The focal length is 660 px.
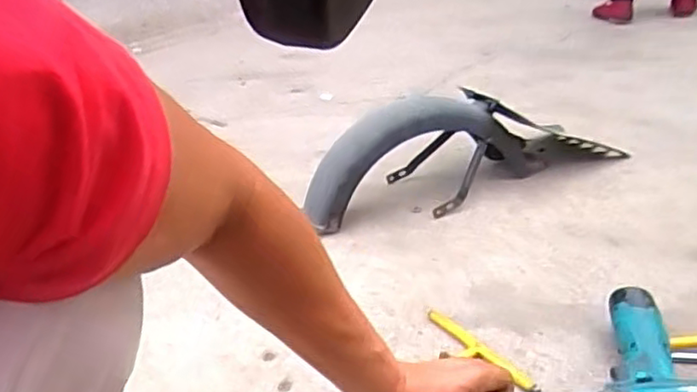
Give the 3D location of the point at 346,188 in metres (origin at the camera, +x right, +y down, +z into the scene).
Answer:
(-0.004, -0.012, 1.083)

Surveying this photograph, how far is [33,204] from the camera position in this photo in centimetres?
21.7

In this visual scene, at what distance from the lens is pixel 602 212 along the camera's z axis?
104.8cm

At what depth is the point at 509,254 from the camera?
0.956m

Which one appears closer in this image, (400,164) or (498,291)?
(498,291)

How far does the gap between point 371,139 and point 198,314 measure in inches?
15.76

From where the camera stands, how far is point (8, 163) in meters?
0.199

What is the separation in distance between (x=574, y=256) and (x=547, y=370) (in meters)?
0.251

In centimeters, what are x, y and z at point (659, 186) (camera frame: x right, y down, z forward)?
(52.4, -1.7, 110.5)

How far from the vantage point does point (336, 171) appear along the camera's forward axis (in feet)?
3.608

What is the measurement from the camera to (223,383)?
2.533ft

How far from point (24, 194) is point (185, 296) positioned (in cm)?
77.4

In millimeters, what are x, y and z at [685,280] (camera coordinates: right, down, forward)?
(433, 109, 843)

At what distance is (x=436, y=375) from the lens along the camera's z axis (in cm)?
54.3

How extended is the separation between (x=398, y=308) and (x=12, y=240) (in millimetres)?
681

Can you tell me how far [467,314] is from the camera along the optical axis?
0.836 m

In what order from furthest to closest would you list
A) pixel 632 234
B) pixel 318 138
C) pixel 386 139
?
pixel 318 138 > pixel 386 139 > pixel 632 234

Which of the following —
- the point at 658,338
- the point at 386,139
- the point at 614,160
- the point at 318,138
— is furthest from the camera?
the point at 318,138

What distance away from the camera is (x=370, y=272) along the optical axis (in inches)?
38.19

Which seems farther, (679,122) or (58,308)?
(679,122)

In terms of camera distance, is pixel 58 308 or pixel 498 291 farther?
pixel 498 291

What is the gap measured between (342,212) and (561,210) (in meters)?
0.357

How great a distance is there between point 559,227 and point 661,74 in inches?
35.54
